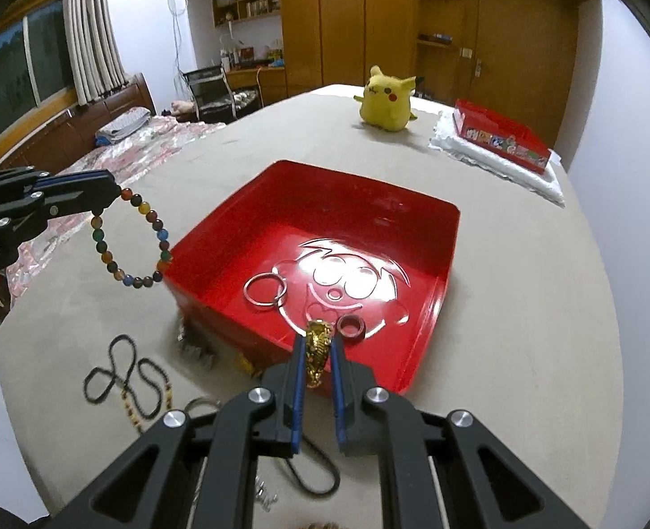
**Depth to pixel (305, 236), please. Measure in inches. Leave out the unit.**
14

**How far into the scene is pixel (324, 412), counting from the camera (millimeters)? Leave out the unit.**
205

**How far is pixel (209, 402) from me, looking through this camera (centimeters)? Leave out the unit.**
21

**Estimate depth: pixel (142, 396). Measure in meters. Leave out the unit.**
0.20

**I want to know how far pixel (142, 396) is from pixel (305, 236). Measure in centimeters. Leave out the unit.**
27

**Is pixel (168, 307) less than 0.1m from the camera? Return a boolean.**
False

